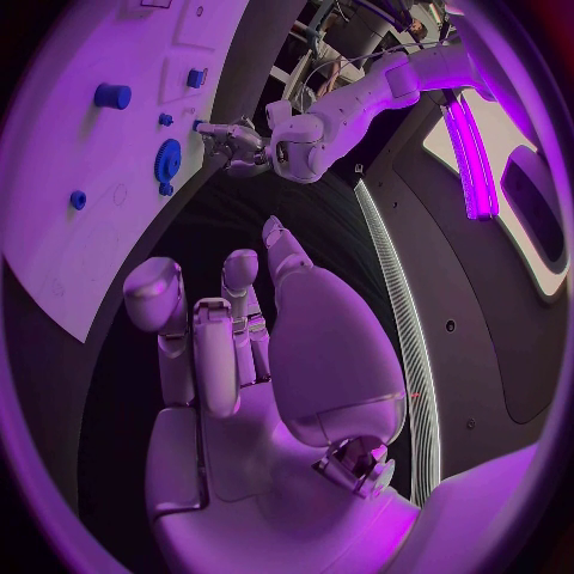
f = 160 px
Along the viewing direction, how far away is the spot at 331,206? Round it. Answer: 5 ft.
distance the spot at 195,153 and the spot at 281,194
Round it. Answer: 3 ft.
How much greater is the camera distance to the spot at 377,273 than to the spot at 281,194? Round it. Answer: 1 ft.
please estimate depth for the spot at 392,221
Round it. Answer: 5 ft.
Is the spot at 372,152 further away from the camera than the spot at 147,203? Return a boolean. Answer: True
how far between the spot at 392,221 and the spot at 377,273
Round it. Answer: 2 ft.
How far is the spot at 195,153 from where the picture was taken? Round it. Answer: 1 ft.
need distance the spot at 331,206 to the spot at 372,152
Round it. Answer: 6 ft.
